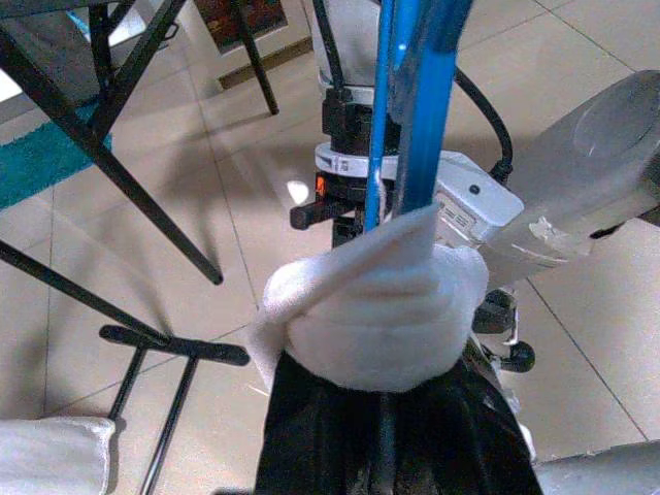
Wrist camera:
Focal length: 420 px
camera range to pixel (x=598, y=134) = 271 millimetres
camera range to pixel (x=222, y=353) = 886 millimetres
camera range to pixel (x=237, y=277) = 982 millimetres
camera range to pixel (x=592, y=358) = 798 millimetres
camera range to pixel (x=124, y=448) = 870 millimetres
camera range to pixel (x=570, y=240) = 309 millimetres
